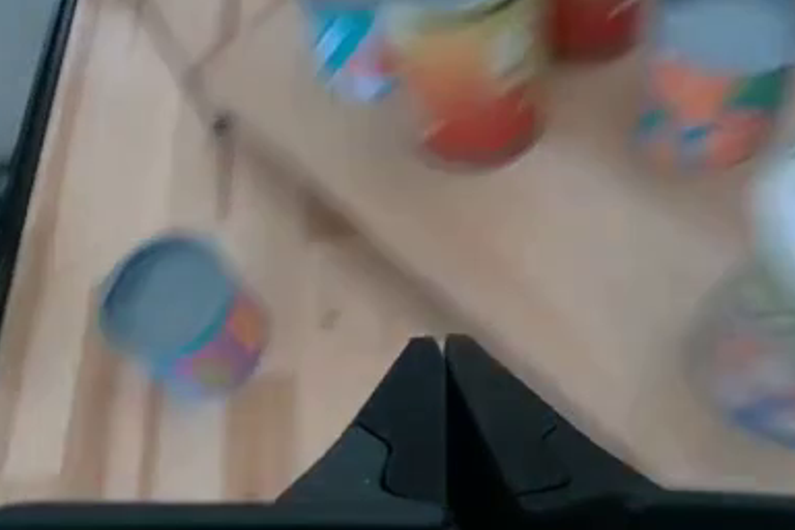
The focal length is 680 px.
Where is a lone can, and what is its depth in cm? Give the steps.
Position in the image: (177, 309)
Opposite edges: (125, 259), (245, 379)
Span in pixels = √((245 - 125)² + (379 - 259)²) = 170 px
Physical span ≈ 8.3 cm
Distance from the camera = focal length × physical span / span in pixels = 680 × 8.3 / 170 = 33.2 cm
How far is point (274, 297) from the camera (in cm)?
36.6
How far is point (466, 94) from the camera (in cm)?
28.1
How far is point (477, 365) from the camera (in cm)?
9.3
